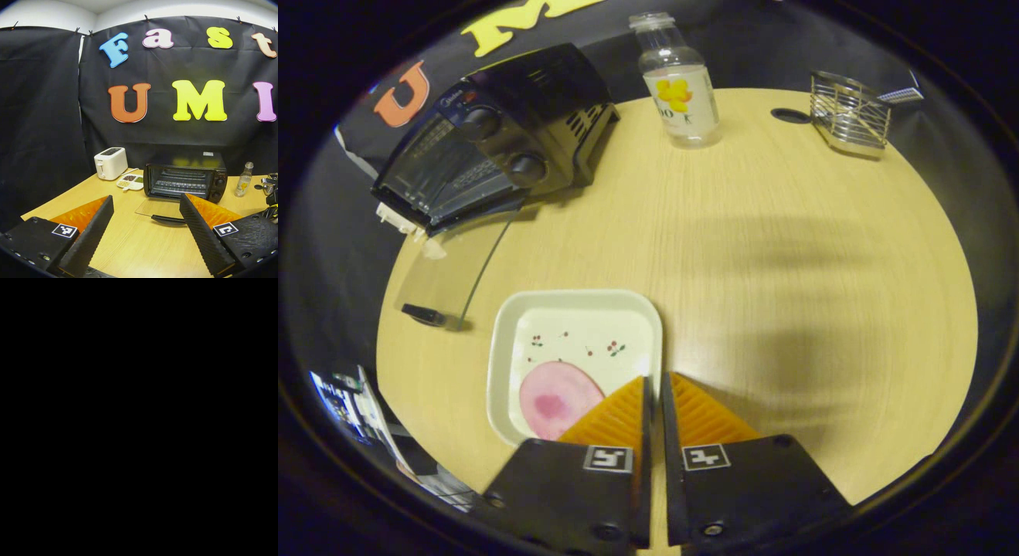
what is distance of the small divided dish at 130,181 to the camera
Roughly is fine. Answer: about 685 millimetres
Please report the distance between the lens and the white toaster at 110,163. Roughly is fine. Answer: about 702 millimetres
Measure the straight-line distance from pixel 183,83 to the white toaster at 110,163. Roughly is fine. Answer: about 652 millimetres
